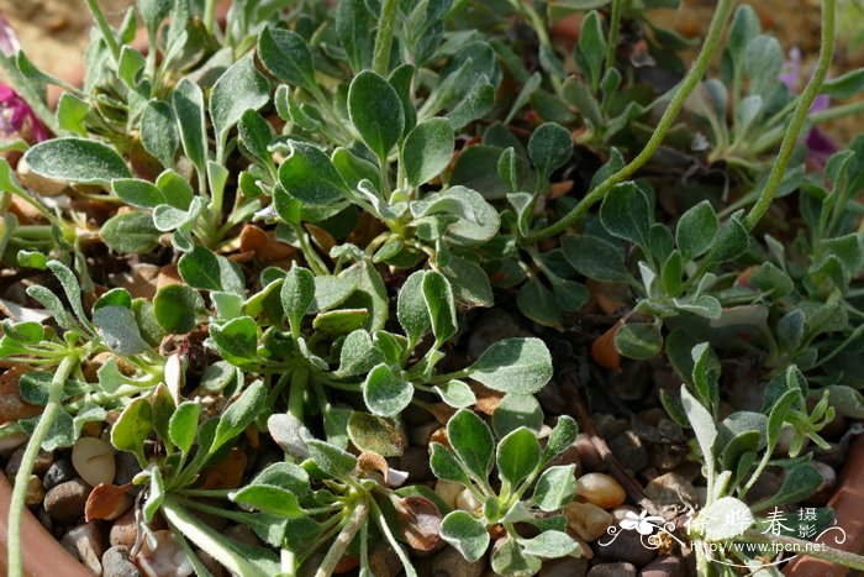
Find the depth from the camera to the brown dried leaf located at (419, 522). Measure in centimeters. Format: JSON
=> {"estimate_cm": 38}
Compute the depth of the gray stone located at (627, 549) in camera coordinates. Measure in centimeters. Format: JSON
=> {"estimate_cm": 39}
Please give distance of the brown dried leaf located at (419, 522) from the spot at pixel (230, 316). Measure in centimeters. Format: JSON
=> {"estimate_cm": 6}
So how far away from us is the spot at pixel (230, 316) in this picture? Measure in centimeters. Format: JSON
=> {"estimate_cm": 38}
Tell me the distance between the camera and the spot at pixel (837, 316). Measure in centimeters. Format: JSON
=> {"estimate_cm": 42}
